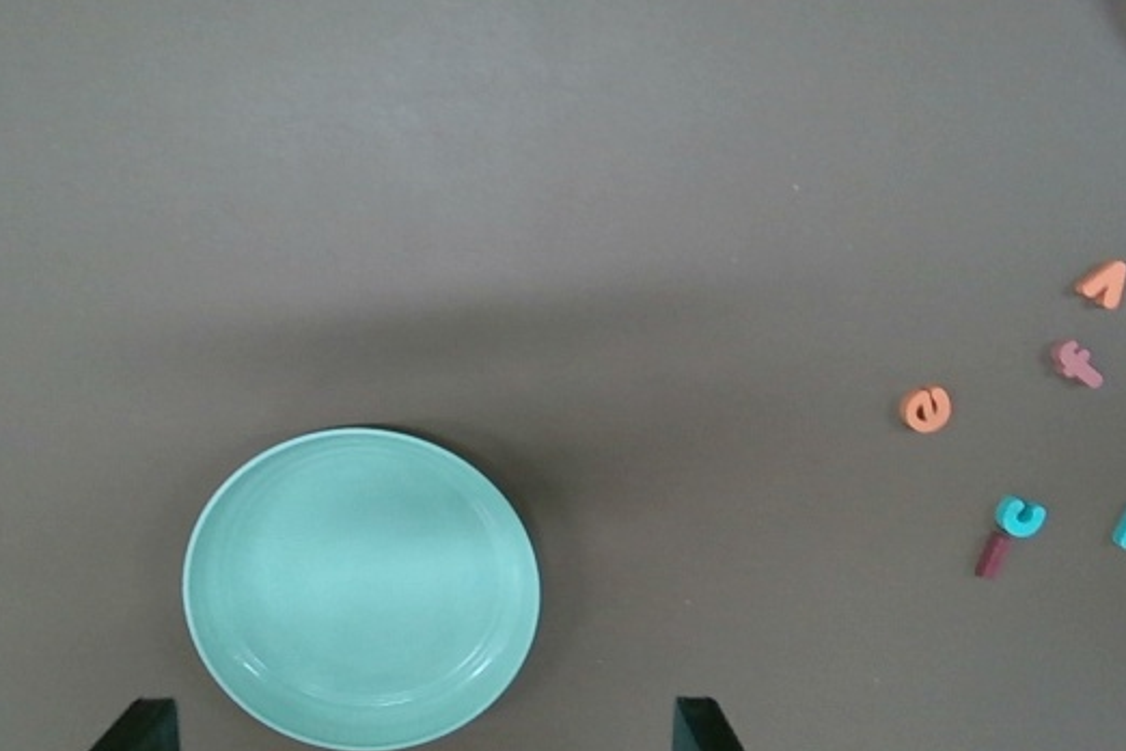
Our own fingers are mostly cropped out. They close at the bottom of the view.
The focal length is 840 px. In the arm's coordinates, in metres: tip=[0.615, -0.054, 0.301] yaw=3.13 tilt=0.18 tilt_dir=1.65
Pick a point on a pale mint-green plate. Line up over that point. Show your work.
Pale mint-green plate: at (361, 594)
Going straight down, the gripper lands at: (452, 364)
Error right in the picture ≈ -0.057 m
Error up in the picture ≈ -0.135 m
Picture right, in the arm's axes = (cos(yaw), sin(yaw)) = (cos(3.13), sin(3.13)) = (-1.000, 0.012)
Picture up, in the arm's axes = (-sin(yaw), cos(yaw)) = (-0.012, -1.000)
Move = error right × picture right + error up × picture up = -0.057 × (-1.000, 0.012) + (-0.135) × (-0.012, -1.000) = (0.059, 0.134) m
Target = tip + move = (0.615, -0.054) + (0.059, 0.134) = (0.674, 0.080) m
Distance to move = √(0.059² + 0.134²) = 0.146 m
Lined up before the move (within 0.02 m)? 0.146 ≥ 0.02, so no
